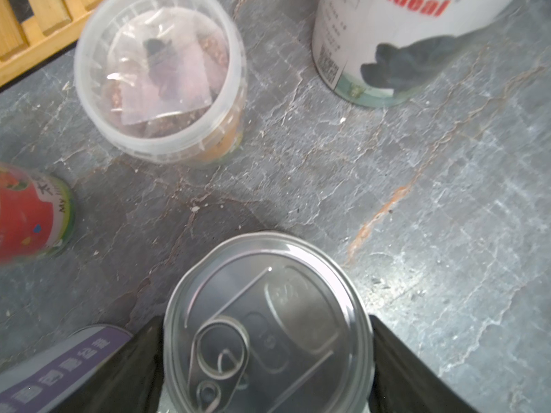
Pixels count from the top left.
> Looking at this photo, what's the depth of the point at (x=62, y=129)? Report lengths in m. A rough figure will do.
Somewhere near 0.15 meters.
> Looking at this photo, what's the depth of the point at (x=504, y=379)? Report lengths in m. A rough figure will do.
Somewhere near 0.14 meters.
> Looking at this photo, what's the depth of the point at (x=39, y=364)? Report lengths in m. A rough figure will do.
Somewhere near 0.10 meters.
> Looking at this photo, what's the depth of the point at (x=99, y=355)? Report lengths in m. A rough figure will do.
Somewhere near 0.11 meters.
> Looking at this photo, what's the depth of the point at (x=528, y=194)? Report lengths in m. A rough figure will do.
Somewhere near 0.15 meters.
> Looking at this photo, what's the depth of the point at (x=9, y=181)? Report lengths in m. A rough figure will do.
Somewhere near 0.10 meters.
